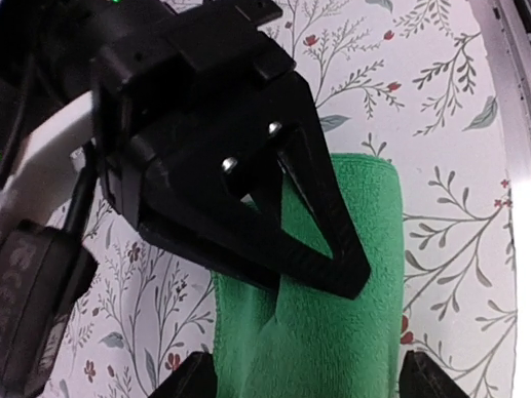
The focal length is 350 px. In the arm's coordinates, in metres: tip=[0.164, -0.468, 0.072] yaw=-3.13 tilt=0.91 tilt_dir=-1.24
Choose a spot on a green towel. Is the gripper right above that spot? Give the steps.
Green towel: pixel (306, 357)
Going straight down, the gripper lands at: (324, 365)
Gap right in the image ≈ -0.006 m
Gap up in the image ≈ 0.003 m
Image right, in the arm's axes = (cos(yaw), sin(yaw)) = (cos(-3.13), sin(-3.13)) = (-1.000, -0.012)
Image up, in the arm's axes = (-sin(yaw), cos(yaw)) = (0.012, -1.000)
Move = gap right × image right + gap up × image up = -0.006 × (-1.000, -0.012) + 0.003 × (0.012, -1.000) = (0.006, -0.003) m
Goal = tip + move = (0.164, -0.468) + (0.006, -0.003) = (0.170, -0.471) m
Length of the move = √(0.006² + (-0.003)²) = 0.007 m
Lined up (within 0.02 m)? 0.007 < 0.02, so yes
